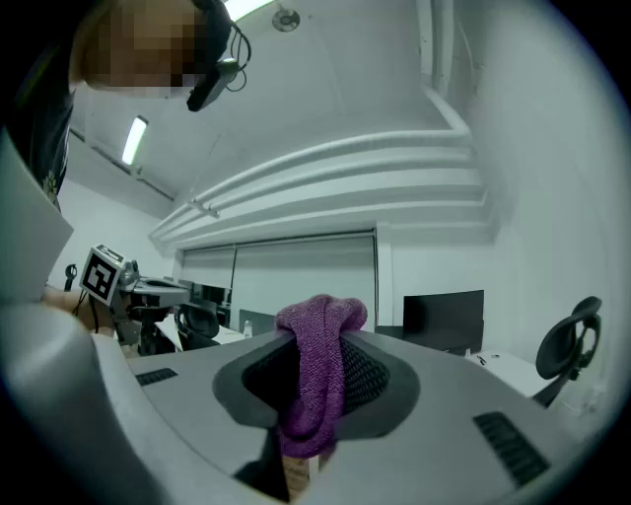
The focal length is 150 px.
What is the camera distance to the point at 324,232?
56.04 inches

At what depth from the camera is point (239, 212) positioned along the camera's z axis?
1.56 m

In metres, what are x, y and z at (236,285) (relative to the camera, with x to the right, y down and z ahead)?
(-1.052, 0.420, 1.744)

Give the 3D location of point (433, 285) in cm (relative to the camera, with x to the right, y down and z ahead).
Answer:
(81.9, 23.4, 89.8)

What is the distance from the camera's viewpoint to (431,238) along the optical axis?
0.97 meters

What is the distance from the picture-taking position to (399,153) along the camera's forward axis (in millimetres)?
1075

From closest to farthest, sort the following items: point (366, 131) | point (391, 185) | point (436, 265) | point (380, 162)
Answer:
point (380, 162) < point (436, 265) < point (391, 185) < point (366, 131)

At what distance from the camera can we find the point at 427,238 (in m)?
0.98

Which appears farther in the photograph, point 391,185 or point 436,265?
point 391,185

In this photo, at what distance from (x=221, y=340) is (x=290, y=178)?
1.44 meters

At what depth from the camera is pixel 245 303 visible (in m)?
1.63

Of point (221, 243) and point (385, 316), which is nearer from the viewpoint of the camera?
point (385, 316)

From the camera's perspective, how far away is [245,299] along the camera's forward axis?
164.4 cm

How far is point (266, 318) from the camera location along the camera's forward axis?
1185 millimetres

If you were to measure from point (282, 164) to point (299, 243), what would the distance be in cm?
83.8

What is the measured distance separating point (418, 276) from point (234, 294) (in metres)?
1.99

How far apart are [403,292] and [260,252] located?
1530mm

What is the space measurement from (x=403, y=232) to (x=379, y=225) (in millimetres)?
199

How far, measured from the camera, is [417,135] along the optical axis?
58.8 cm

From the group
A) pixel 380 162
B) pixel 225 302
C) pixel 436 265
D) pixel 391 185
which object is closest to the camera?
pixel 380 162

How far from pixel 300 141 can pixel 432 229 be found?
1.79 metres

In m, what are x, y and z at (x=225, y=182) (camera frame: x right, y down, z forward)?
(-0.786, -0.590, 1.073)

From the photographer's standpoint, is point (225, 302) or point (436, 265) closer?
point (436, 265)
